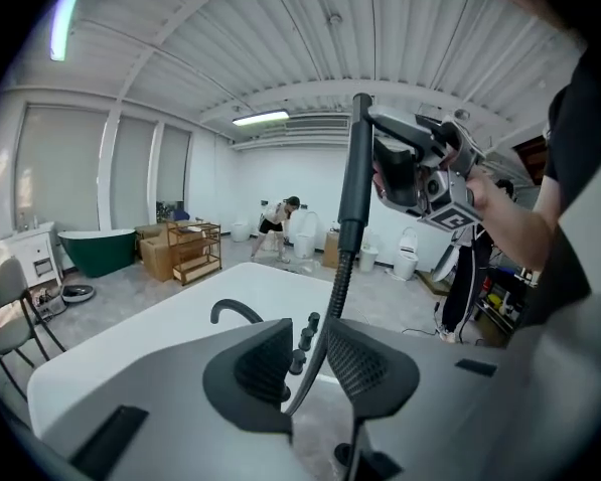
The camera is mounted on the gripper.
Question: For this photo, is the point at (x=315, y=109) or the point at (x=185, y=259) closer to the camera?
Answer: The point at (x=185, y=259)

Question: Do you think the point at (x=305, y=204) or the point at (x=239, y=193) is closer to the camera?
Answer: The point at (x=305, y=204)

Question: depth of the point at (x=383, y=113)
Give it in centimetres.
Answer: About 12 cm

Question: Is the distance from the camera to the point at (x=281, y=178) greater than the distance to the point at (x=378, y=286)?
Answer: Yes

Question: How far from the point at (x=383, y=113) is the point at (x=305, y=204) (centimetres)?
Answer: About 365 cm

